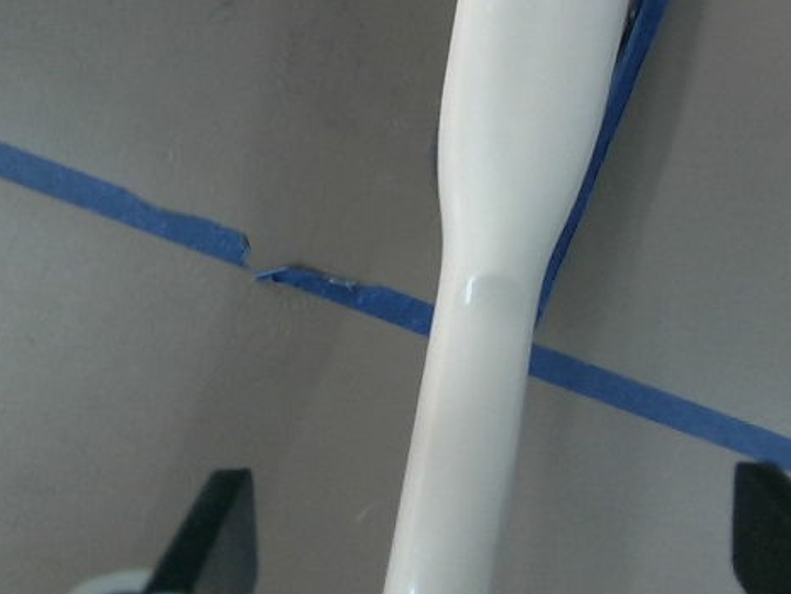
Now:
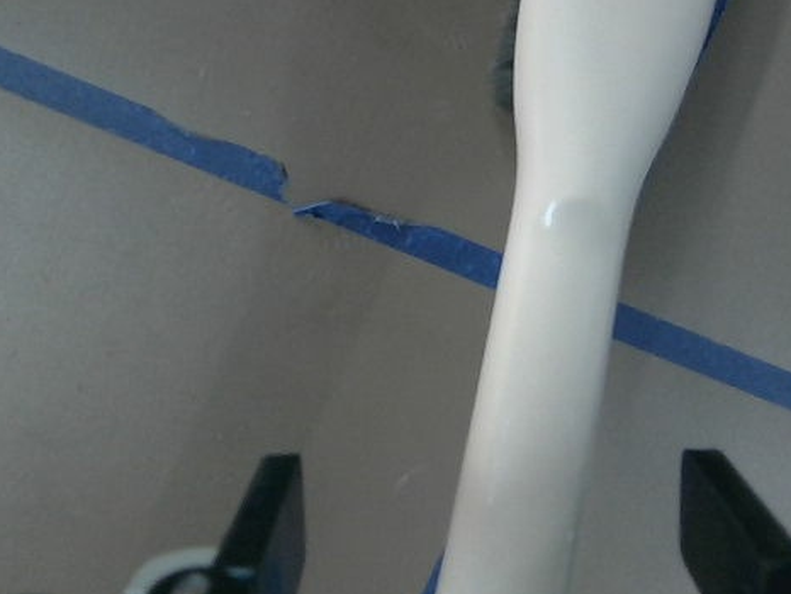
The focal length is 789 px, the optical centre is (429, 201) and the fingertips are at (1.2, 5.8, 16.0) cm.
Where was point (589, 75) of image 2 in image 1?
[499, 169]
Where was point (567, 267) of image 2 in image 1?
[483, 335]
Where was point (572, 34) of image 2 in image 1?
[484, 135]
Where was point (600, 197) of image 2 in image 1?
[510, 273]
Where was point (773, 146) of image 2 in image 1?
[681, 208]
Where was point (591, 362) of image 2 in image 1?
[507, 416]
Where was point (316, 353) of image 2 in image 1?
[278, 403]
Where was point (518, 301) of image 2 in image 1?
[442, 366]
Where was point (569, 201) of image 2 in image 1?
[484, 277]
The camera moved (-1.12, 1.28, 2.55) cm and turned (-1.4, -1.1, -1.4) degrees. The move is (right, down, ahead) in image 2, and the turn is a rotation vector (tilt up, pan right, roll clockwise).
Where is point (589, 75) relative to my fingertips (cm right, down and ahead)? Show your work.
Same point in image 1: (499, 169)
Lens distortion: small
With the camera's turn undone = (499, 169) rotated by (1.4, 1.1, 1.4) degrees = (515, 152)
Parallax in y = 152 − 75 = 77 px
Pixels from centre = 152 − 201 = -49 px
Depth = (focal length × move down − pixels from centre × move ahead) / parallax = (789 × 1.28 − (-49) × 2.55) / 77 = (1009.92 − (-124.95)) / 77 = 1134.87 / 77 = 14.7 cm
Right of the camera = (x − centre x) × depth / focal length = (589 − 429) × 14.7 / 789 = 3.0 cm
Down from the camera = (y − centre y) × depth / focal length = (75 − 201) × 14.7 / 789 = -2.3 cm
From the fingertips = (right, down, depth) − fingertips = (3.0, -2.3, 14.7) − (1.2, 5.8, 16.0) = (1.8, -8.1, -1.3) cm
Would closing now pinch that exact spot? no
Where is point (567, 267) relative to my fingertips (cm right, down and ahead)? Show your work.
Same point in image 1: (483, 335)
Lens distortion: small
With the camera's turn undone = (483, 335) rotated by (1.4, 1.1, 1.4) degrees = (495, 317)
Parallax in x = 495 − 567 = -72 px
Pixels from centre = 495 − 429 = 66 px
Depth = (focal length × move right − pixels from centre × move ahead) / parallax = (789 × (-1.12) − 66 × 2.55) / (-72) = (-883.68 − 168.3) / (-72) = -1051.98 / (-72) = 14.6 cm
Right of the camera = (x − centre x) × depth / focal length = (567 − 429) × 14.6 / 789 = 2.6 cm
Down from the camera = (y − centre y) × depth / focal length = (267 − 201) × 14.6 / 789 = 1.2 cm
From the fingertips = (right, down, depth) − fingertips = (2.6, 1.2, 14.6) − (1.2, 5.8, 16.0) = (1.4, -4.6, -1.4) cm
Would closing now pinch that exact spot? no
